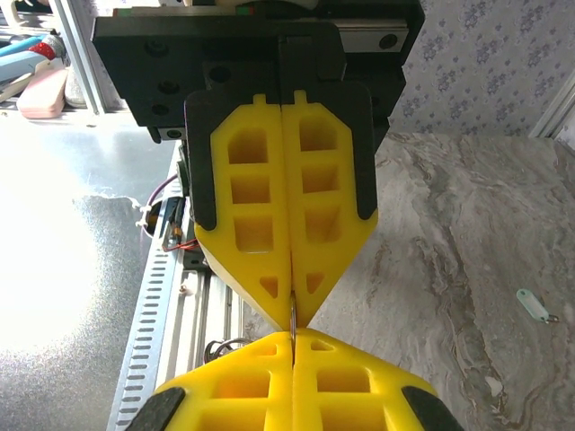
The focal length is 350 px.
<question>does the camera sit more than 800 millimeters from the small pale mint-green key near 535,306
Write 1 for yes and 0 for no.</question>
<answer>0</answer>
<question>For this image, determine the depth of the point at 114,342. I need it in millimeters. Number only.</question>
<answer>403</answer>
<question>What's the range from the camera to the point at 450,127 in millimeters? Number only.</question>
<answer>833</answer>
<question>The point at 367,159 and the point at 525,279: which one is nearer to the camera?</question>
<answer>point at 367,159</answer>
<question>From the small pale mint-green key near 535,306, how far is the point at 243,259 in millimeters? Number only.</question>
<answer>533</answer>
